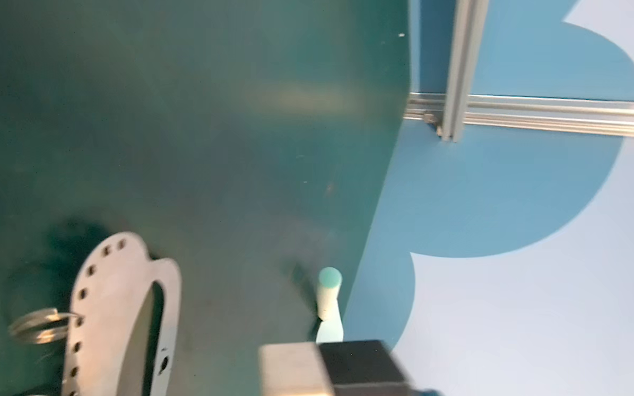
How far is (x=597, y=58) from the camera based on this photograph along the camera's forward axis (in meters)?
0.605

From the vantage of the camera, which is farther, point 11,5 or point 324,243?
point 324,243

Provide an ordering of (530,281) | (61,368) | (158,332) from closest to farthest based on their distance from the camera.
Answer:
(61,368)
(158,332)
(530,281)

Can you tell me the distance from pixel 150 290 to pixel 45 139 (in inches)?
3.25

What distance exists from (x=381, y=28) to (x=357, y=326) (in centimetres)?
45.4

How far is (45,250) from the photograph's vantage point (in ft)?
0.355

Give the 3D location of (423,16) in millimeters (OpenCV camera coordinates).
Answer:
(135, -225, 583)

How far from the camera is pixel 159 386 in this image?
0.576 ft

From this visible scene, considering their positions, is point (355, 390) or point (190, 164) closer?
point (355, 390)

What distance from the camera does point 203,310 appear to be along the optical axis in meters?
0.210

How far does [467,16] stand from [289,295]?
1.220 feet

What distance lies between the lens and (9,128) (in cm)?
9.5

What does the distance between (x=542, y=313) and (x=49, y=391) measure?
692 millimetres

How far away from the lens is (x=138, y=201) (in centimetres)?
14.7

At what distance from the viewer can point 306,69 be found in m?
0.290

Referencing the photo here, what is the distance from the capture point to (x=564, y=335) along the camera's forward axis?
2.019ft

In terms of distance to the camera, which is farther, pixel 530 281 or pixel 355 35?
pixel 530 281

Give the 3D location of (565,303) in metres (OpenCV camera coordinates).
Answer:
(0.370, 0.159, 0.629)

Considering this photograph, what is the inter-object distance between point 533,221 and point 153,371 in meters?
0.661

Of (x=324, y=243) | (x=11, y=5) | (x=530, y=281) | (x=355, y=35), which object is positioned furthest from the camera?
(x=530, y=281)

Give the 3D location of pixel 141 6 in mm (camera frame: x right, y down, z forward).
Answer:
(-68, -68, 137)

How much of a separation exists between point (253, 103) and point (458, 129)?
55.6 centimetres

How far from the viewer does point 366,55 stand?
42.6 centimetres
